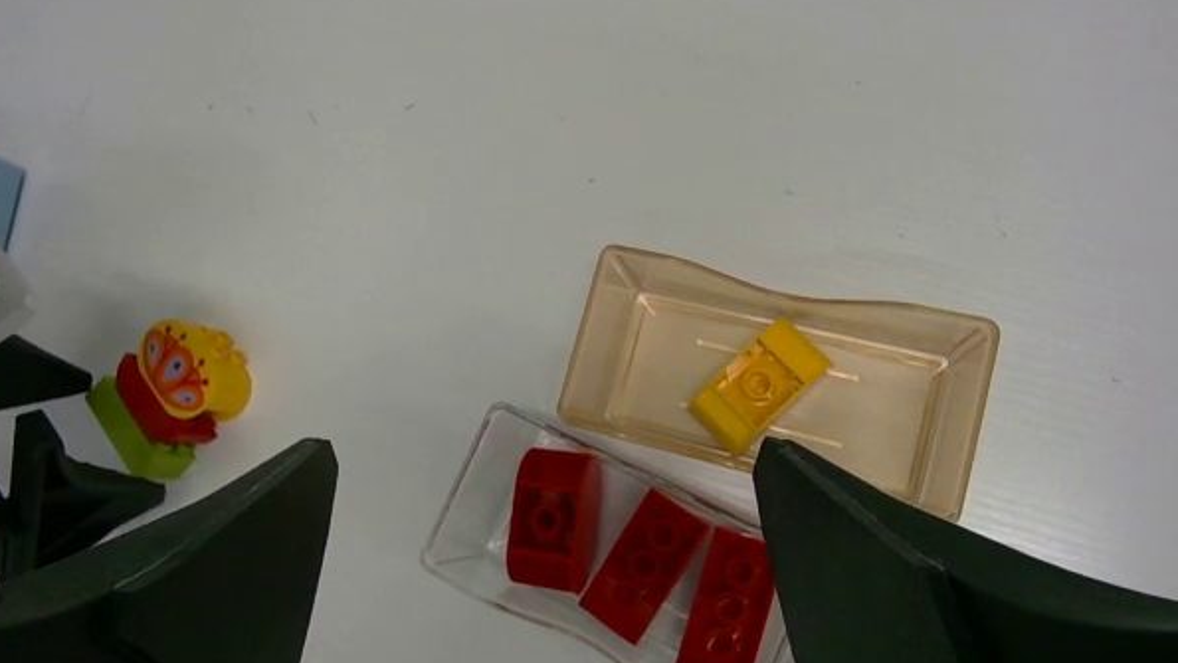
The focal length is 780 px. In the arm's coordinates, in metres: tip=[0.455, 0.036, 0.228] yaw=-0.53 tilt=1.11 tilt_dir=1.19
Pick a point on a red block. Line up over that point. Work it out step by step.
Red block: pixel (652, 553)
Spot straight below the gripper: (691, 500)
Gap right in the image ≈ -0.016 m
Gap up in the image ≈ -0.023 m
Image right, in the arm's axes = (cos(yaw), sin(yaw)) = (cos(-0.53), sin(-0.53)) = (0.863, -0.506)
Image up, in the arm's axes = (-sin(yaw), cos(yaw)) = (0.506, 0.863)
Move = gap right × image right + gap up × image up = -0.016 × (0.863, -0.506) + (-0.023) × (0.506, 0.863) = (-0.025, -0.012) m
Goal = tip + move = (0.455, 0.036) + (-0.025, -0.012) = (0.430, 0.024) m
Distance to move = √((-0.025)² + (-0.012)²) = 0.028 m
Lined up before moving (within 0.02 m)? 0.028 ≥ 0.02, so no
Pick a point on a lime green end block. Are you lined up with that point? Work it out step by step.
Lime green end block: pixel (155, 462)
Spot straight below the gripper: (691, 500)
Gap right in the image ≈ -0.293 m
Gap up in the image ≈ 0.025 m
Image right, in the arm's axes = (cos(yaw), sin(yaw)) = (cos(-0.53), sin(-0.53)) = (0.863, -0.506)
Image up, in the arm's axes = (-sin(yaw), cos(yaw)) = (0.506, 0.863)
Move = gap right × image right + gap up × image up = -0.293 × (0.863, -0.506) + 0.025 × (0.506, 0.863) = (-0.240, 0.170) m
Goal = tip + move = (0.455, 0.036) + (-0.240, 0.170) = (0.215, 0.206) m
Distance to move = √((-0.240)² + 0.170²) = 0.294 m
Lined up (within 0.02 m)? 0.294 ≥ 0.02, so no
